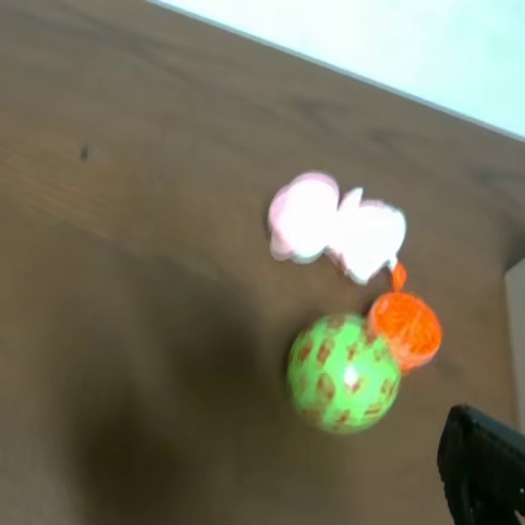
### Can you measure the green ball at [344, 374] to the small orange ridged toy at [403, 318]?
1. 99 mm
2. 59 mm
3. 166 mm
1.

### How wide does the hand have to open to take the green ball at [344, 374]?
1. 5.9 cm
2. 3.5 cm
1.

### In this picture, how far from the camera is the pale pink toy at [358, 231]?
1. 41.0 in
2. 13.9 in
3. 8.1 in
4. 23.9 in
2.

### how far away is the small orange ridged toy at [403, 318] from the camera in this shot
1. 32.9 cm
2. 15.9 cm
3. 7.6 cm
1.

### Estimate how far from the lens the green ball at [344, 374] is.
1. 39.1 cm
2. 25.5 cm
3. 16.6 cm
2.

